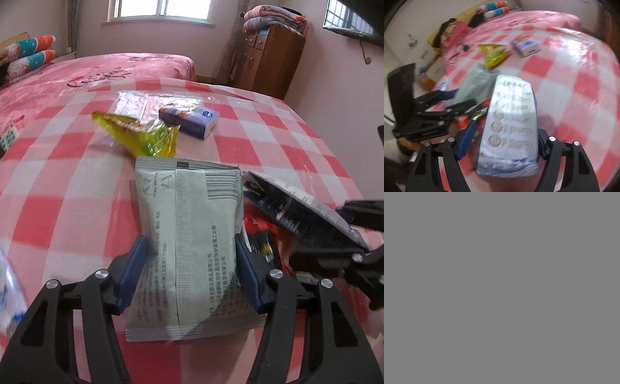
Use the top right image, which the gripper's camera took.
(1) How far does the camera sit from the blue-white packet at column 510, row 125?
Solution: About 0.083 m.
(2) In this image, which is closer: the spot at pixel column 526, row 112 or the spot at pixel column 570, row 56?
Solution: The spot at pixel column 526, row 112 is in front.
(3) what is distance of the spot at pixel column 517, row 129 to the camera
Solution: 0.081 m or so.
(4) Check which of the spot at pixel column 433, row 43 and the spot at pixel column 511, row 45 is farther from the camera.
Solution: I think the spot at pixel column 433, row 43.
